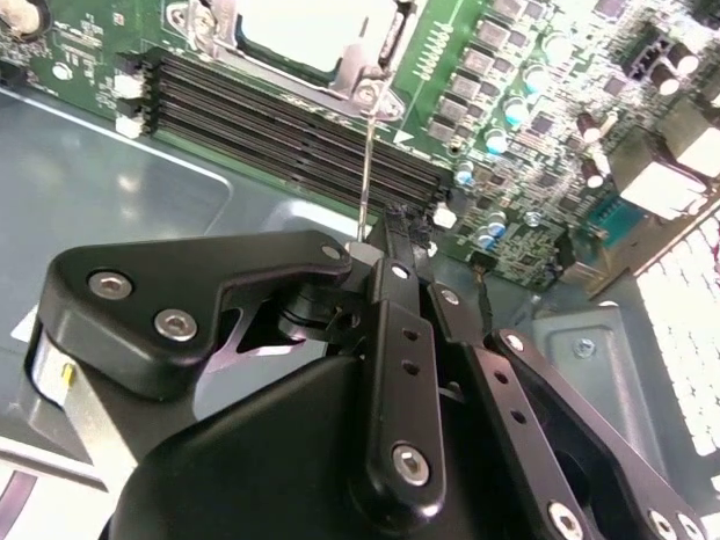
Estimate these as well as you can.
Please tell me the depth of pixel (x=609, y=257) as seen from the camera. (Unit: centimetres)
Depth: 20.5 centimeters.
Checking: how far is pixel (x=684, y=408) from pixel (x=307, y=478) in centimetres?
About 13.7 centimeters, straight-line.
distance from camera to pixel (x=307, y=478) in centimetres?
That's 6.2 centimeters.
Pixel (x=569, y=72) or pixel (x=343, y=388): which one is nearer the camera?
That would be pixel (x=343, y=388).
Check which of pixel (x=292, y=254) and pixel (x=684, y=408) is farther from the camera.
Pixel (x=684, y=408) sits farther back.
distance camera pixel (x=557, y=321)
(Unit: centimetres)
19.2 centimeters, roughly.
Compute the norm of the vector from pixel (x=557, y=321) to pixel (x=569, y=72). (Unit: centimetres)
The distance is about 9.8 centimeters.
